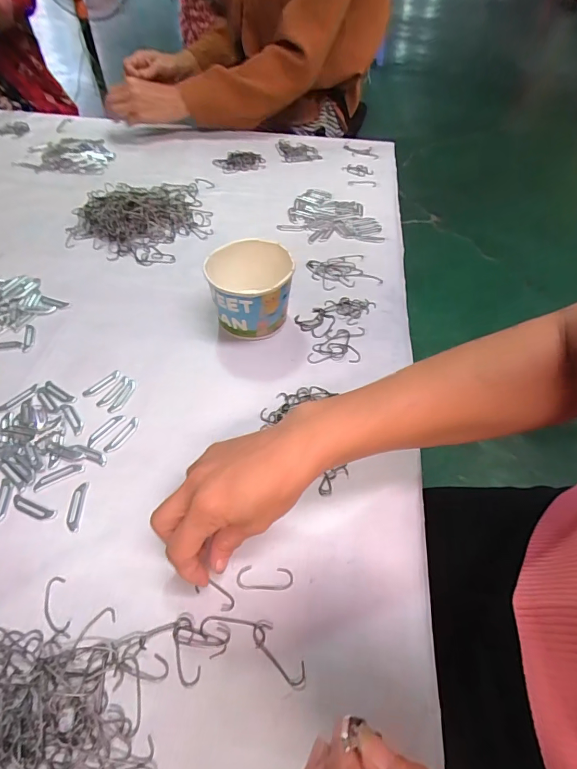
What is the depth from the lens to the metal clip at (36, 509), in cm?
34.3
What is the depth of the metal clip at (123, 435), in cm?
38.9
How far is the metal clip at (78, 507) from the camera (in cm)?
34.3
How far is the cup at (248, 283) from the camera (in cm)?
46.1
